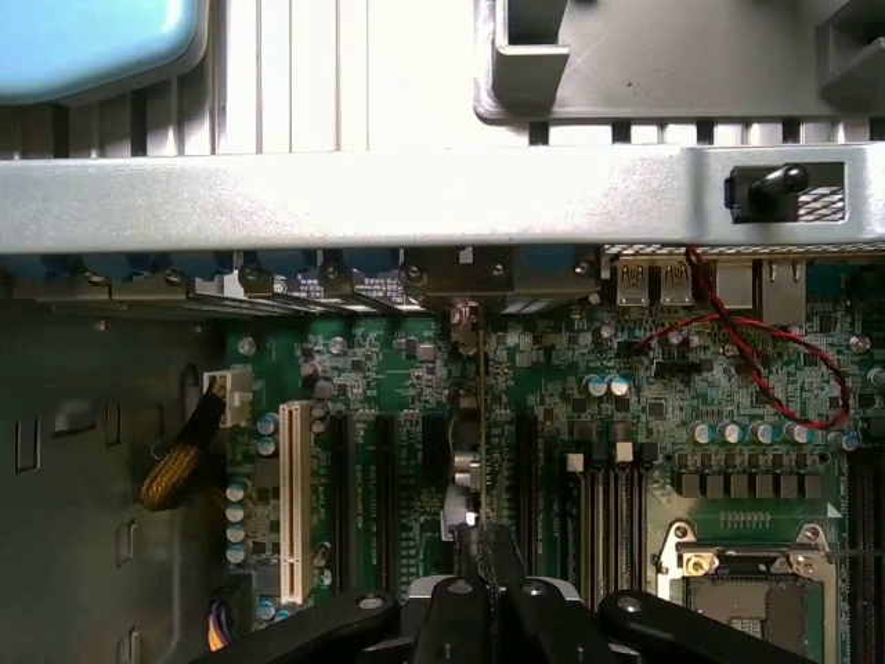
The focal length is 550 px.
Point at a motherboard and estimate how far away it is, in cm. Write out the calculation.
Pixel: (643, 469)
Endpoints: (228, 464), (876, 464)
Size in the image = 876 - 228 = 648 px
Physical size ≈ 28.5 cm
Distance from the camera = focal length × physical size / size in the image = 550 × 28.5 / 648 = 24.2 cm
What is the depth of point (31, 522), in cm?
14.8
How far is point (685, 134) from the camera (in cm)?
25.9
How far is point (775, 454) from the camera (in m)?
0.236
